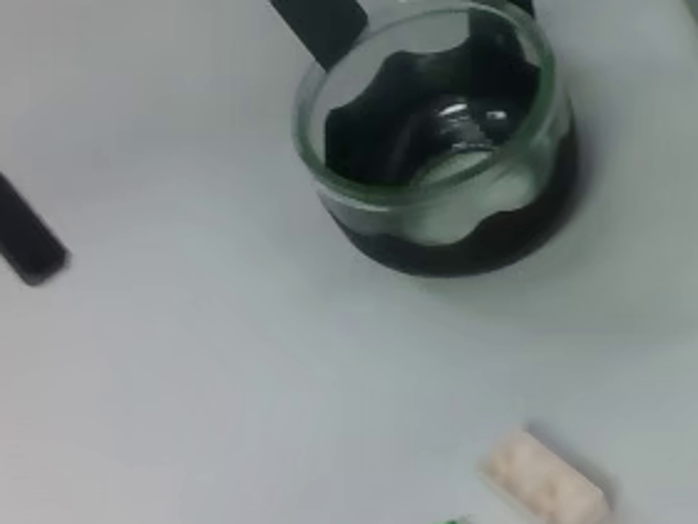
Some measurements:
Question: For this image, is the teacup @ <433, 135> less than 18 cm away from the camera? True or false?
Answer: False.

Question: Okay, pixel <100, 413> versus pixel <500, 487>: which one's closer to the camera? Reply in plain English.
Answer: It looks like pixel <500, 487> is nearer.

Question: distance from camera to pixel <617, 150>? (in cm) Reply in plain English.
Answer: The camera is 43.3 cm from pixel <617, 150>.

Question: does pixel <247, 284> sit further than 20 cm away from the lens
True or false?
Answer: True.

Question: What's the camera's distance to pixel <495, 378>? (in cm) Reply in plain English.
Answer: Around 40.2 cm.

